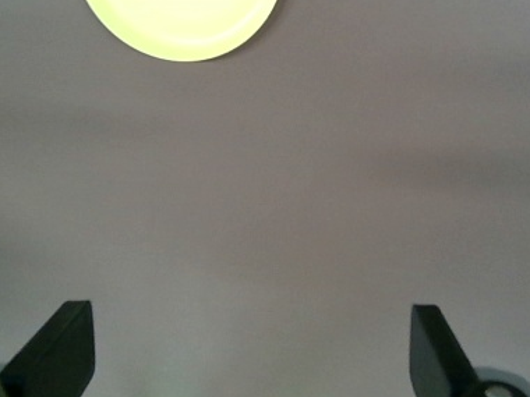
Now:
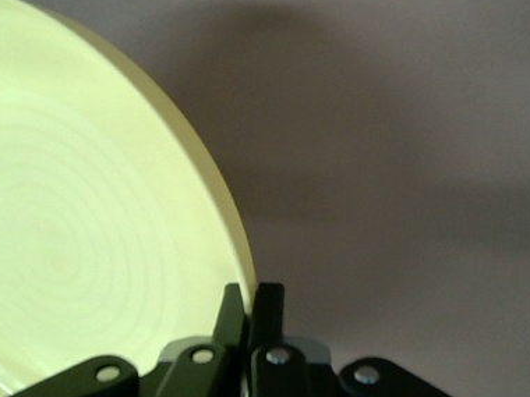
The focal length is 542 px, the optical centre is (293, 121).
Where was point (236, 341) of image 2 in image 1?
on the gripper
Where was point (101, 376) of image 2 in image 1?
on the gripper
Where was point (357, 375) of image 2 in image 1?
on the gripper
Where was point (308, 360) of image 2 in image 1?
on the gripper
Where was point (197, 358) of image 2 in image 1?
on the gripper
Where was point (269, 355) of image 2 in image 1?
on the gripper
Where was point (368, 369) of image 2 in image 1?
on the gripper
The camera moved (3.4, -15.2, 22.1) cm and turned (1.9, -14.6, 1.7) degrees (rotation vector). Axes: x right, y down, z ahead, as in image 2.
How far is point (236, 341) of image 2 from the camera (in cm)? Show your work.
In image 1: it moves with the camera, so can't triangulate
Depth by eye ≈ 12.8 cm
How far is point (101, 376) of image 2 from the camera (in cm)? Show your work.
In image 1: it moves with the camera, so can't triangulate
Depth by eye ≈ 10.8 cm
